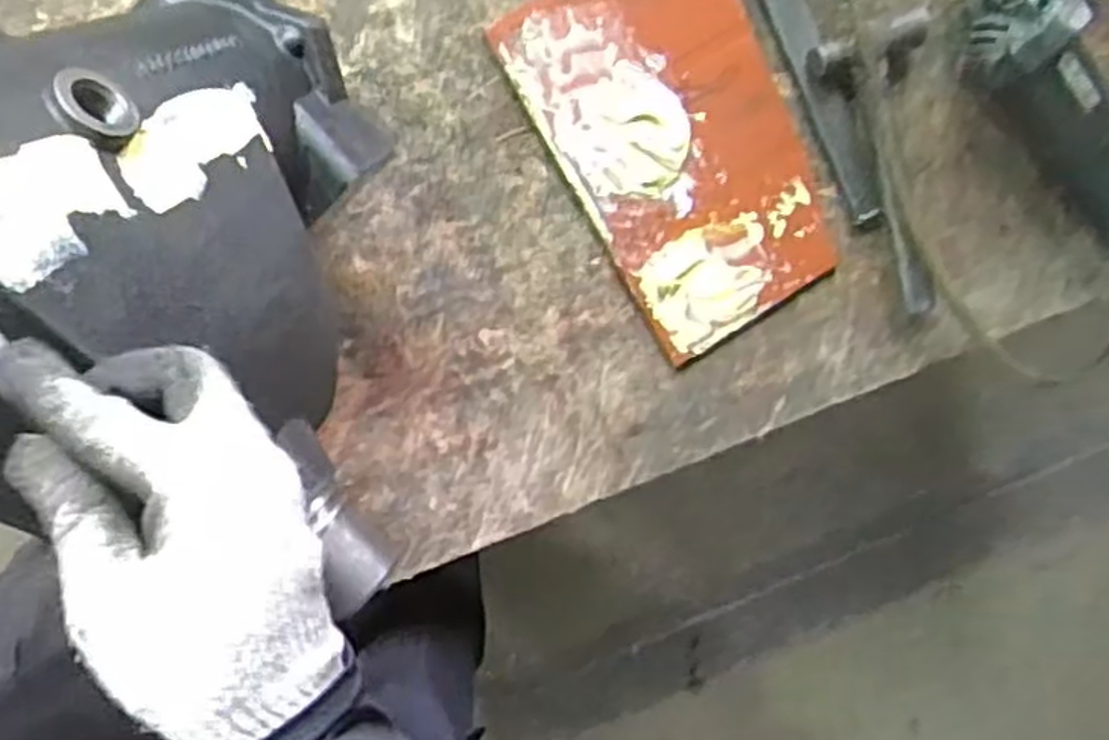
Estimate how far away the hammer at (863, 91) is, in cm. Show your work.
Edges: (908, 13), (913, 319)
Physical size parallel to the image plane: about 24.0 cm
Size in the image = sqrt((913 - 908)^2 + (319 - 13)^2) = 306 px
Focal length: about 970 px
Depth = focal length * physical size / size in the image = 970 * 24.0 / 306 = 76.1 cm
